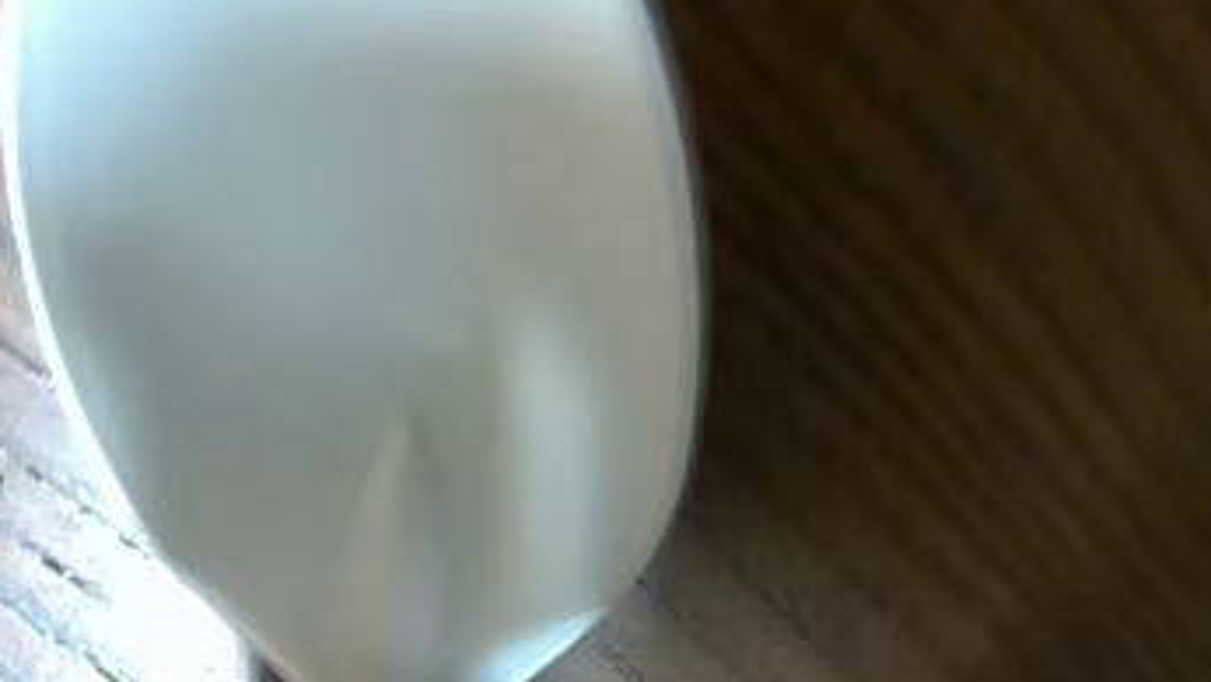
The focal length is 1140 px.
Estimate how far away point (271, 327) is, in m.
0.07
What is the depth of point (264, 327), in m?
0.07
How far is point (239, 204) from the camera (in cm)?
6.7
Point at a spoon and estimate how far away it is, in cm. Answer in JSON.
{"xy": [348, 145], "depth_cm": 6.5}
